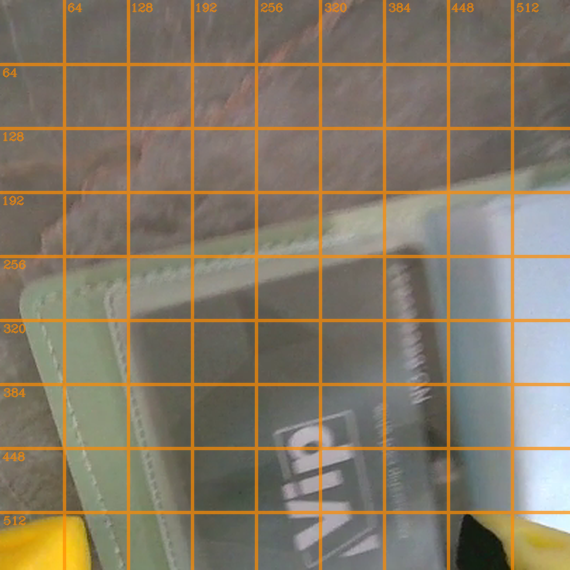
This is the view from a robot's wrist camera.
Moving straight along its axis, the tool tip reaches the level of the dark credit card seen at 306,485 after 22 millimetres.
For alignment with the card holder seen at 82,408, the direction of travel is left.
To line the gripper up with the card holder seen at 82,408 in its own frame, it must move 13 millimetres up.
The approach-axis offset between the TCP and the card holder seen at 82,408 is 21 millimetres.
